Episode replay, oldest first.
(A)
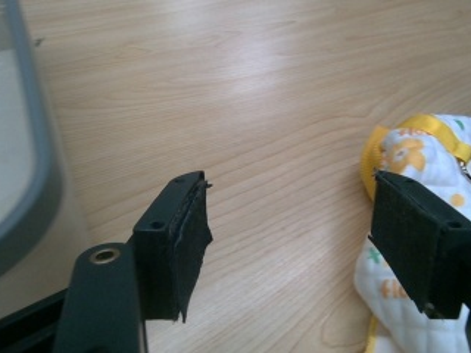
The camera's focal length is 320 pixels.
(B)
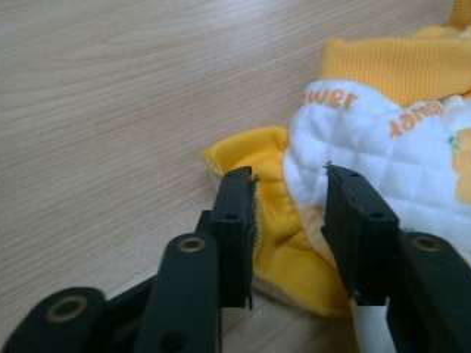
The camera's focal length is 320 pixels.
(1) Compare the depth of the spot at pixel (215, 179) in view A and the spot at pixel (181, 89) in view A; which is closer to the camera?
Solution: The spot at pixel (215, 179) in view A is nearer.
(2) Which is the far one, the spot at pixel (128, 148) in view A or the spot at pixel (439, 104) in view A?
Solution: Looks like the spot at pixel (439, 104) in view A.
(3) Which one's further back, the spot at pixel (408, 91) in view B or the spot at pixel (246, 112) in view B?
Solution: The spot at pixel (246, 112) in view B, it's more distant.
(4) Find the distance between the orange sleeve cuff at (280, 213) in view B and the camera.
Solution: The depth is 9.4 centimetres.
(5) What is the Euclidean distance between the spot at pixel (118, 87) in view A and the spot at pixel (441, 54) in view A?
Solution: They're about 34.6 centimetres apart.
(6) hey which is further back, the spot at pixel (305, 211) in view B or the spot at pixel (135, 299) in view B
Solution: the spot at pixel (305, 211) in view B
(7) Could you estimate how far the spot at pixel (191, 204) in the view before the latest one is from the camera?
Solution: It's about 8.5 centimetres away.
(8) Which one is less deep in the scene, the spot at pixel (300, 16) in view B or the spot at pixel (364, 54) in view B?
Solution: The spot at pixel (364, 54) in view B is closest.
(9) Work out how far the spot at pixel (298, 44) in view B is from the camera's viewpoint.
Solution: It's about 15.2 centimetres away.
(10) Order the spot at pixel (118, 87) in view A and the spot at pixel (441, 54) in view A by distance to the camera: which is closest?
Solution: The spot at pixel (118, 87) in view A is closer.
